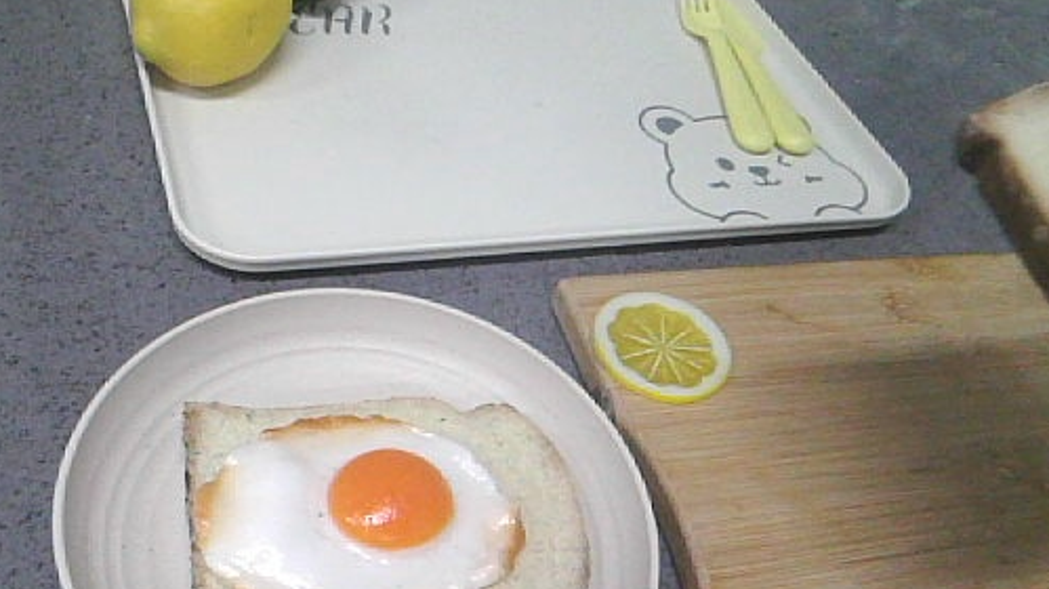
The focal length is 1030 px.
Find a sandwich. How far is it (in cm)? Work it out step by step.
Position in the image: (373, 531)
Edge pixels: (192, 553), (582, 526)
Apparent size = sqrt((582 - 192)**2 + (553 - 526)**2) = 391 px
Real size ~ 13.2 cm
Distance from the camera = focal length * real size / apparent size = 1030 * 13.2 / 391 = 34.8 cm
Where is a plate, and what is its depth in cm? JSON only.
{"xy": [131, 505], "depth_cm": 34.7}
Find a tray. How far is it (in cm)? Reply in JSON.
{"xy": [490, 125], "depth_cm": 52.6}
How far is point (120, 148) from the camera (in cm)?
46.8
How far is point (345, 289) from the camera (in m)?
0.398
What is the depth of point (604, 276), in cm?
45.0
